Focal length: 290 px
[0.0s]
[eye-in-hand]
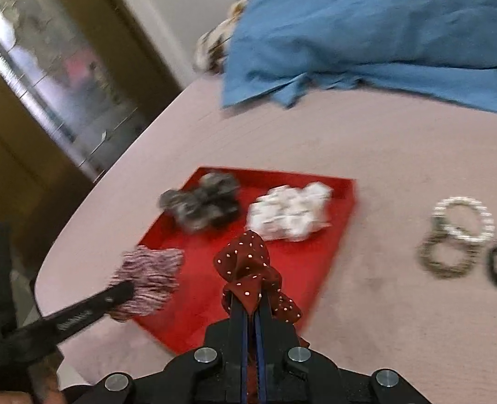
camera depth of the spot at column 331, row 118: 44.0 cm.
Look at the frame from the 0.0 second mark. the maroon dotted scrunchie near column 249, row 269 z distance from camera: 12.1 cm.
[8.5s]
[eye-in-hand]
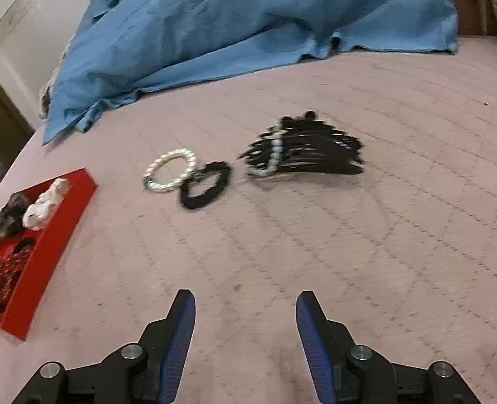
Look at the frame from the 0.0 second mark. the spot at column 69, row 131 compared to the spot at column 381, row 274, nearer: The spot at column 381, row 274.
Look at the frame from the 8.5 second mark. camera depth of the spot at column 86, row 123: 54.2 cm.
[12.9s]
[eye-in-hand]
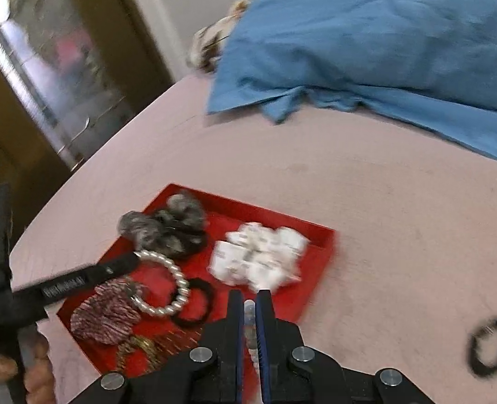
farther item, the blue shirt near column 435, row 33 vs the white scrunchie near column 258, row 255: The blue shirt.
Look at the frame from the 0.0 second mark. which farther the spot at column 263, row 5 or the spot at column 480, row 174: The spot at column 263, row 5.
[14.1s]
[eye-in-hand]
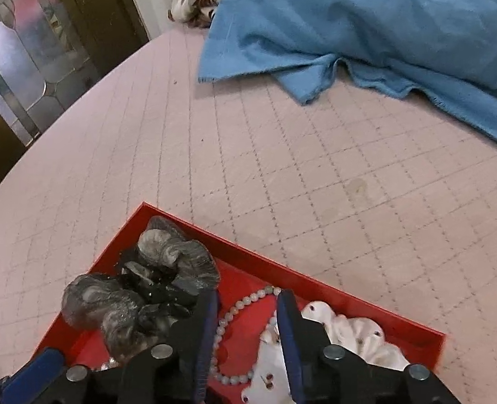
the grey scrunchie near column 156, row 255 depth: 17.3 cm.
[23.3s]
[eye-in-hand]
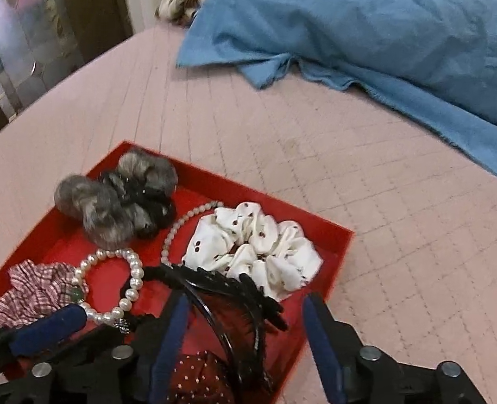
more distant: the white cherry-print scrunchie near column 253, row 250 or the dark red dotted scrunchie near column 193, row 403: The white cherry-print scrunchie.
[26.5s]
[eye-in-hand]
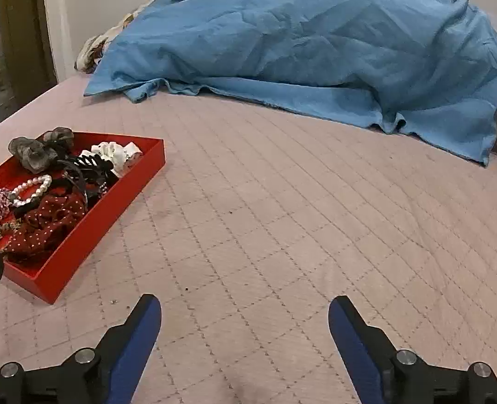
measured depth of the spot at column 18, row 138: 29.6 cm.
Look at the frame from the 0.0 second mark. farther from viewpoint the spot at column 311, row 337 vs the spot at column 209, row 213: The spot at column 209, row 213.
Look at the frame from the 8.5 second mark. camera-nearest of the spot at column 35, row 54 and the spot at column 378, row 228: The spot at column 378, row 228.
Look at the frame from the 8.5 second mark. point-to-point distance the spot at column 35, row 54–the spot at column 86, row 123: 79.6 cm.
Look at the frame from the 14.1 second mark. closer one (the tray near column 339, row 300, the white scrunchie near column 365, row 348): The white scrunchie.
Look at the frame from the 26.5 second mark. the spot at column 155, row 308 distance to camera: 10.0 cm.
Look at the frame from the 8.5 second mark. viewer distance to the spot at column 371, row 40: 39.8 cm.
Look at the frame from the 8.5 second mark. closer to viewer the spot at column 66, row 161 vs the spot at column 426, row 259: The spot at column 426, row 259.
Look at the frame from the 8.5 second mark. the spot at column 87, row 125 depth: 54.5 cm.
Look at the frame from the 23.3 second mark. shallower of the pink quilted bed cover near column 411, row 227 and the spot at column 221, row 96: The pink quilted bed cover near column 411, row 227.
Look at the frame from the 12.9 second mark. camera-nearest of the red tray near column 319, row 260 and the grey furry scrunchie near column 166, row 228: The red tray.
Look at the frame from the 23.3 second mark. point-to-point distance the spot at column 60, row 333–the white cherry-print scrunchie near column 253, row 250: 14.0 cm.
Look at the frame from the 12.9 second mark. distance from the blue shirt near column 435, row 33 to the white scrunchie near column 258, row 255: 40.6 cm.
